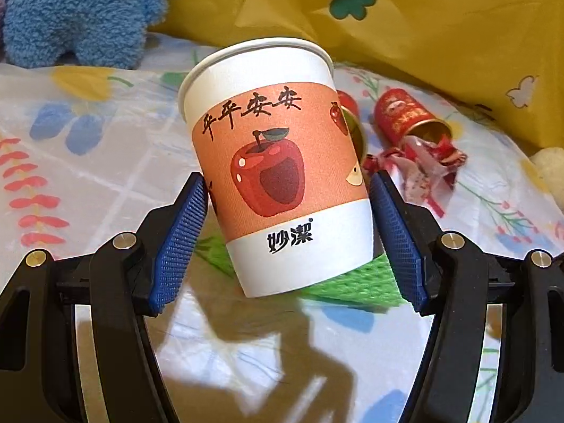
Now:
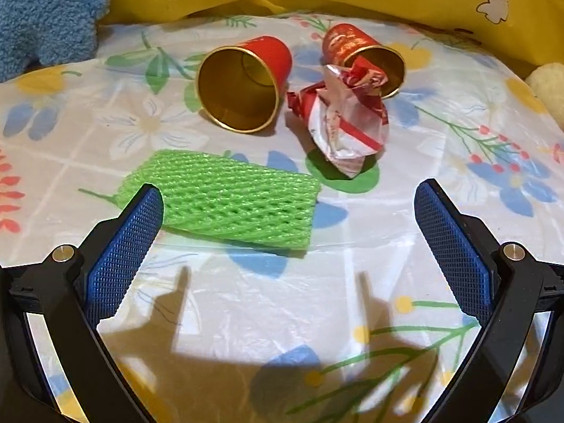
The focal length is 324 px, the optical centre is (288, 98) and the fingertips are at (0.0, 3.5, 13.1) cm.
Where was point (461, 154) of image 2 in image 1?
[490, 225]
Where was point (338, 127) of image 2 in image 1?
[420, 197]
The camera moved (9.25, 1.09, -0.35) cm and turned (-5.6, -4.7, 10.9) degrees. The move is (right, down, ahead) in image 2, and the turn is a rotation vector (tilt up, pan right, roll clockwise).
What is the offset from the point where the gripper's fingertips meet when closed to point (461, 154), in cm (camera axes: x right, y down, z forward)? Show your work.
Match in image 1: (490, 225)
Lens distortion: too large to triangulate
Depth by eye: about 26.7 cm
Right of the camera: about 16.0 cm
Down from the camera: about 5.2 cm
Offset = (right, down, depth) - fingertips = (16.0, 5.2, 26.7) - (0.0, 3.5, 13.1) = (16.0, 1.7, 13.6) cm
Between the fingers? no
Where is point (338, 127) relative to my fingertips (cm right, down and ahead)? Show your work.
Match in image 1: (420, 197)
Lens distortion: too large to triangulate
Depth by eye: about 21.7 cm
Right of the camera = (x - centre x) * depth / focal length = (338 - 288) * 21.7 / 324 = 3.3 cm
Down from the camera = (y - centre y) * depth / focal length = (127 - 98) * 21.7 / 324 = 1.9 cm
Offset = (right, down, depth) - fingertips = (3.3, 1.9, 21.7) - (0.0, 3.5, 13.1) = (3.3, -1.6, 8.6) cm
Between the fingers? no
